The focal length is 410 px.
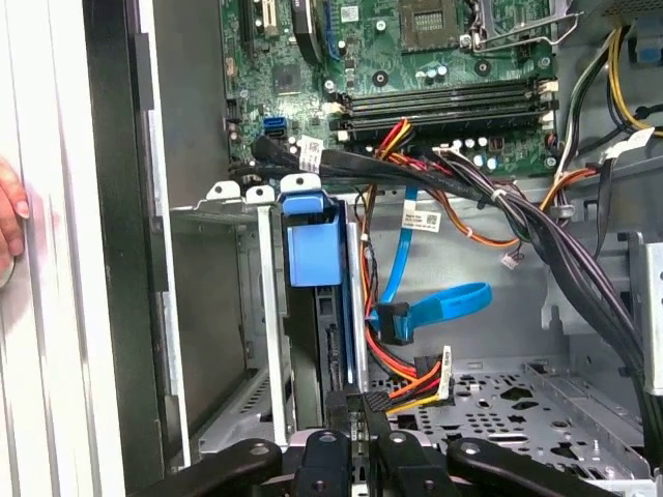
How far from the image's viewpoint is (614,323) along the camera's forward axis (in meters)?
0.190

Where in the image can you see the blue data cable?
[445, 302]

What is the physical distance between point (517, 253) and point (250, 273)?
20.9 centimetres

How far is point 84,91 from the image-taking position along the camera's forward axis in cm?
35.2

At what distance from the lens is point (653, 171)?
19.7cm

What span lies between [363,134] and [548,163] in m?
0.136

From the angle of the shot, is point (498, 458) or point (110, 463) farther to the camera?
point (110, 463)

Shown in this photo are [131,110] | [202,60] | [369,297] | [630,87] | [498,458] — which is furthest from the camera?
[630,87]

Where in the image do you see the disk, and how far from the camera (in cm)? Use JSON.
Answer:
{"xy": [329, 347], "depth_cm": 18.2}

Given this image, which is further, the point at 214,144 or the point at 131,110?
the point at 214,144

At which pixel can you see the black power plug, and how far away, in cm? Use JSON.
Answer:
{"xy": [378, 401], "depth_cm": 15.2}

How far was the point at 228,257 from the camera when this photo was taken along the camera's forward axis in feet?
1.021

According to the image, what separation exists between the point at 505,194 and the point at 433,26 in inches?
5.83

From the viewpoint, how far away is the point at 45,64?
0.355 metres

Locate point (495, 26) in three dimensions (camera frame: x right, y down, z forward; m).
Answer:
(0.121, -0.165, 0.296)

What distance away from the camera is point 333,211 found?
0.620 ft

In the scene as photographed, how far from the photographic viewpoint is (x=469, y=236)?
29.9 cm

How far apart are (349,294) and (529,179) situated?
197 mm

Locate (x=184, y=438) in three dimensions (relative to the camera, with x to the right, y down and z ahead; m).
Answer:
(-0.062, 0.079, 0.175)

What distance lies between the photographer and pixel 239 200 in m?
0.182
